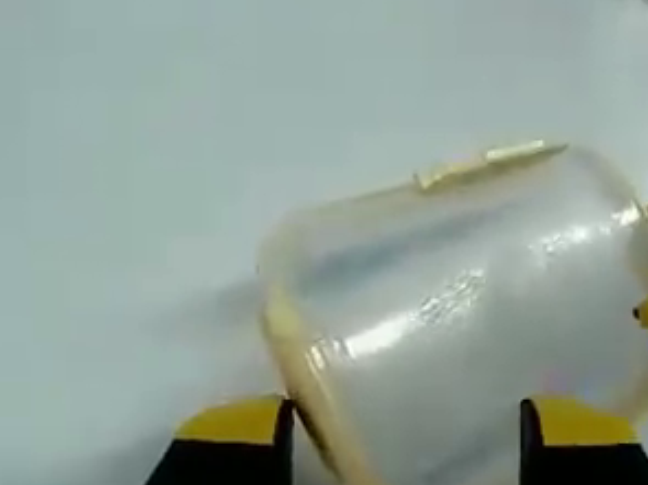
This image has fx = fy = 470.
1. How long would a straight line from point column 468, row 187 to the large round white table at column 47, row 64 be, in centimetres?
21.8 centimetres
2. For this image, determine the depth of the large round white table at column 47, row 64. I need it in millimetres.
202 millimetres
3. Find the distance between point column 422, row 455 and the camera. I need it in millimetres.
115 millimetres
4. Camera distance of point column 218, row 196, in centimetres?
20.6 centimetres
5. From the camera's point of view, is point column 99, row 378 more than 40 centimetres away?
no
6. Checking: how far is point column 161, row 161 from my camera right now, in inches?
8.0 inches
